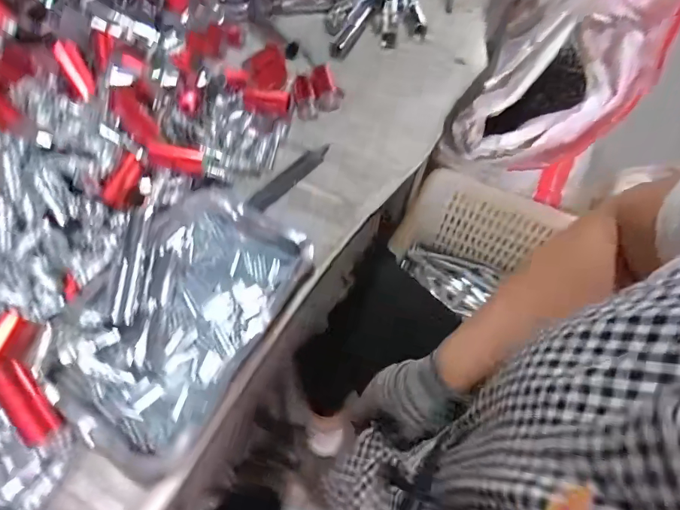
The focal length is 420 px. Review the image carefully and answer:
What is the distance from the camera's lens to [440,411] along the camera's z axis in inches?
16.04

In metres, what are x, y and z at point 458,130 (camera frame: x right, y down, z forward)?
(0.220, -0.236, 0.819)

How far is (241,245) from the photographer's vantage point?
1.492 feet

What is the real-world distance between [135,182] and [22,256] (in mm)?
139

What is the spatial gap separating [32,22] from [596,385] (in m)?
0.756

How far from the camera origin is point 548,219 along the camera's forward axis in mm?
924

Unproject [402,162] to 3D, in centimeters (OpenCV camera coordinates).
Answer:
(7.7, -11.8, 54.6)

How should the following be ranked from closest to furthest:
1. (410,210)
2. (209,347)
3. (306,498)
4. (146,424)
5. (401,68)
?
(146,424), (209,347), (401,68), (306,498), (410,210)

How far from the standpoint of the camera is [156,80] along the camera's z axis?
1.746 feet

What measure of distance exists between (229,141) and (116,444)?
1.257ft

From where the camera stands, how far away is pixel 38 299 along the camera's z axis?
362 millimetres

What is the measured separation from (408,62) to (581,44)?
412 mm

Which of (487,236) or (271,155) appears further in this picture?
(487,236)

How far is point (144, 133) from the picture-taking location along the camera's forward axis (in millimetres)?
459

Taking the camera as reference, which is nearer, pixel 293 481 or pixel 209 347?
pixel 209 347

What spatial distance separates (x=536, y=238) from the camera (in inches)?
40.00

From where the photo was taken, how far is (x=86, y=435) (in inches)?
12.68

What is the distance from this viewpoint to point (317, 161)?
53.8 centimetres

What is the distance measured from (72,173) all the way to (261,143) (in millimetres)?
222

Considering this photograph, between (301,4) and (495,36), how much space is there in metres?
0.355

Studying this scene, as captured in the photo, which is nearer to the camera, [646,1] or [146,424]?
[146,424]

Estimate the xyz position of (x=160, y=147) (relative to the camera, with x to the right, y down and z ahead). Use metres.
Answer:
(-0.205, -0.122, 0.461)

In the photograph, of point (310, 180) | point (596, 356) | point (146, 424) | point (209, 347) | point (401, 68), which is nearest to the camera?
point (596, 356)
